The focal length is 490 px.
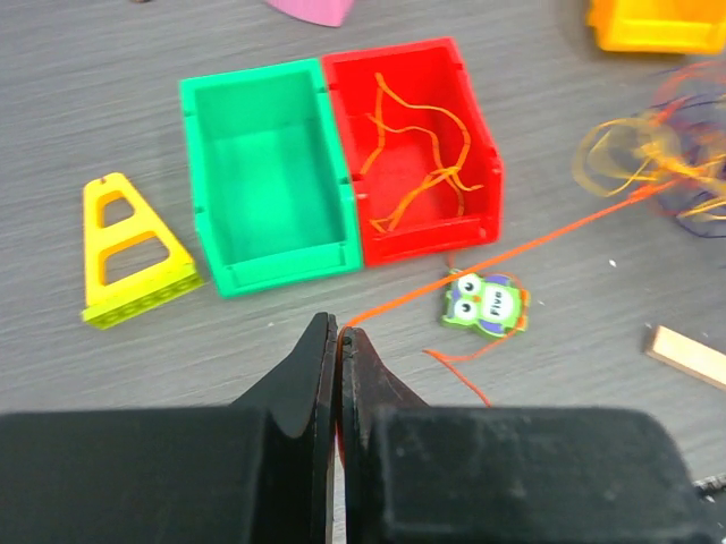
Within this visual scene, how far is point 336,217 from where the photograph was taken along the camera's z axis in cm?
44.2

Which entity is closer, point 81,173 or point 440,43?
point 440,43

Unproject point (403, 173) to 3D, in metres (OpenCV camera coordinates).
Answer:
(0.038, -0.094, 0.472)

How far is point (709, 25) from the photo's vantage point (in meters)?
0.493

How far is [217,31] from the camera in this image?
0.524 metres

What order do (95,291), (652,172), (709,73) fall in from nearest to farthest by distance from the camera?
(95,291) → (652,172) → (709,73)

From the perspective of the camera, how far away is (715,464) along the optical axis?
399mm

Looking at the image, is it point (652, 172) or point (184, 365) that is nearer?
point (184, 365)

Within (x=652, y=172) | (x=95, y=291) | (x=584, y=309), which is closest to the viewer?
(x=95, y=291)

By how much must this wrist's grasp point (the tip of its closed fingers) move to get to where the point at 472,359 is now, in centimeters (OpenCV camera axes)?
(10.0, 5.6, 27.0)

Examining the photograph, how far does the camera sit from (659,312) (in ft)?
1.444

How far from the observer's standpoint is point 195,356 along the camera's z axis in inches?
16.13

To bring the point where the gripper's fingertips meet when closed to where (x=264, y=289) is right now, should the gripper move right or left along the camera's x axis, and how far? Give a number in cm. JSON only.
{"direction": "left", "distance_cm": 8.0}

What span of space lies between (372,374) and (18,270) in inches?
17.87

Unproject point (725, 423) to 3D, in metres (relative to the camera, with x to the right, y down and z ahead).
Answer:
(0.300, 0.126, 0.410)

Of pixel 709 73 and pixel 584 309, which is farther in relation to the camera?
pixel 709 73

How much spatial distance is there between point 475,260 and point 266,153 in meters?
0.224

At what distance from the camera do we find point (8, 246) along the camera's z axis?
43.5cm

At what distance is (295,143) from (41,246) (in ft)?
0.830

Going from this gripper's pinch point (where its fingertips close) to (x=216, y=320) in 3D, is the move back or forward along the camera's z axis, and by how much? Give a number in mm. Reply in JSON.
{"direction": "forward", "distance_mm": 271}

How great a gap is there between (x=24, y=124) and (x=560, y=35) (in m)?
0.571

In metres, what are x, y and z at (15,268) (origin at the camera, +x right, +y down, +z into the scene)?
(-0.313, -0.004, 0.428)

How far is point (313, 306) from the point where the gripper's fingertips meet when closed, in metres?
0.282

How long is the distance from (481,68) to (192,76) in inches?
11.96

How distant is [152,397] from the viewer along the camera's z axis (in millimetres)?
398

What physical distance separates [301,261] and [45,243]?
0.800ft

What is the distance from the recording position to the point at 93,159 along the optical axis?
467mm
